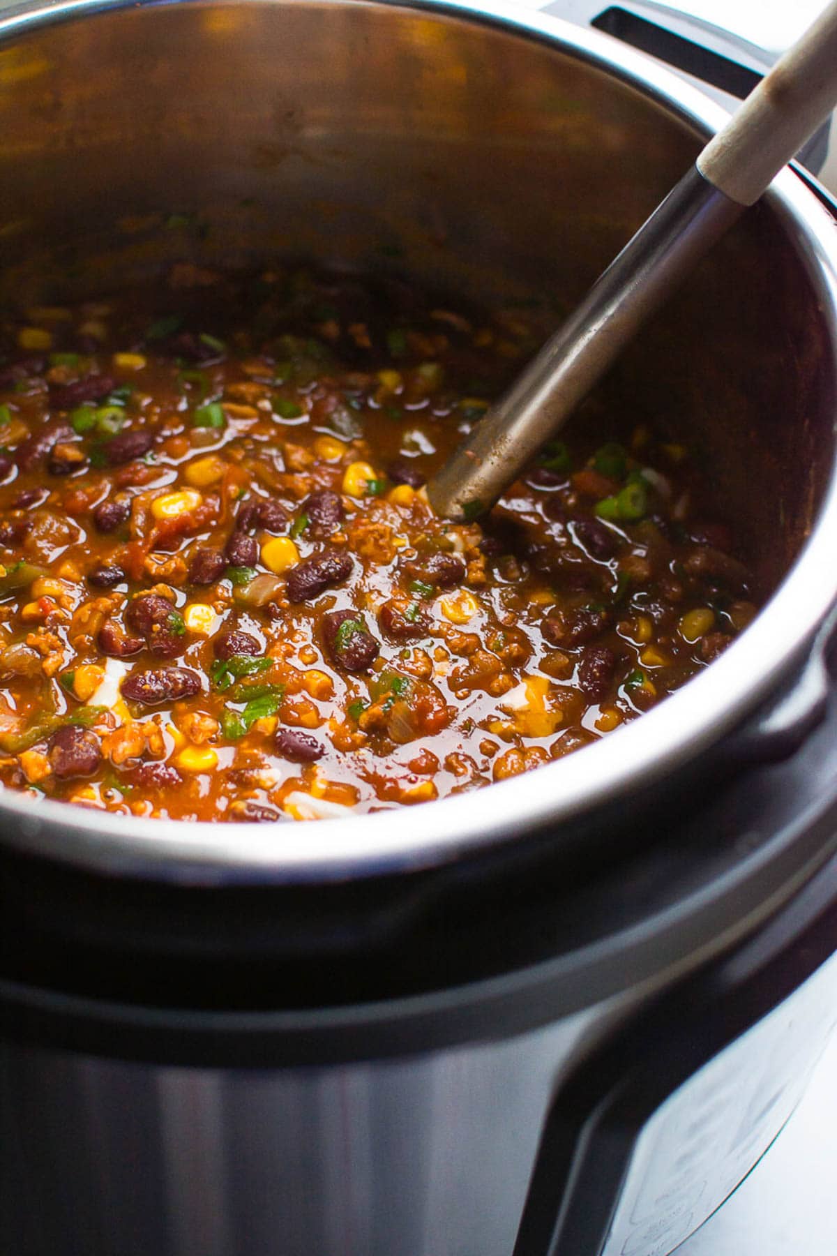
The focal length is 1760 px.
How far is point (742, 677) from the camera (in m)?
0.29
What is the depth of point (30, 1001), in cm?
28.1
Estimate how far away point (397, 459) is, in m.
0.47
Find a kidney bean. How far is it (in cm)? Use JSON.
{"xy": [161, 684], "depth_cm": 40.5}
